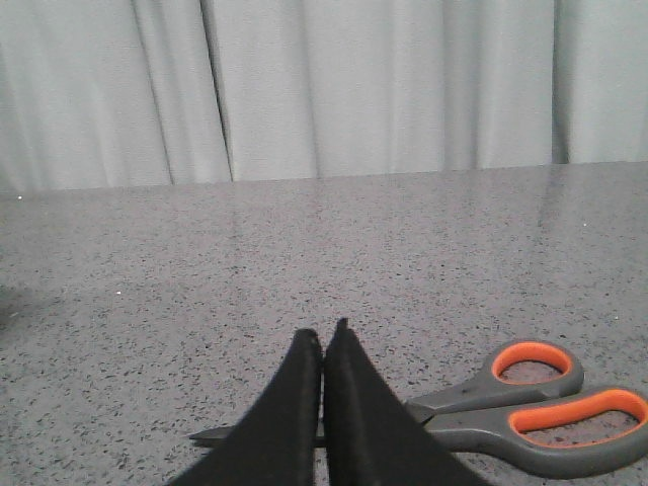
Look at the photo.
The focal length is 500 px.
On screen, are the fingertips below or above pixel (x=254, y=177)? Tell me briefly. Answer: In the picture, the fingertips are below pixel (x=254, y=177).
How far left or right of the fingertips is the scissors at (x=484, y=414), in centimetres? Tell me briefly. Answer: 7.1 cm right to line up with the scissors.
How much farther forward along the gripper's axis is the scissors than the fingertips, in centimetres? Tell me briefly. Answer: Around 7.8 cm to go.
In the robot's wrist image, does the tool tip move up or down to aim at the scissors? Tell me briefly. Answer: Nudge it down.
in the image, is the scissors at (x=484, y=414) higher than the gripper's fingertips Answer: No.
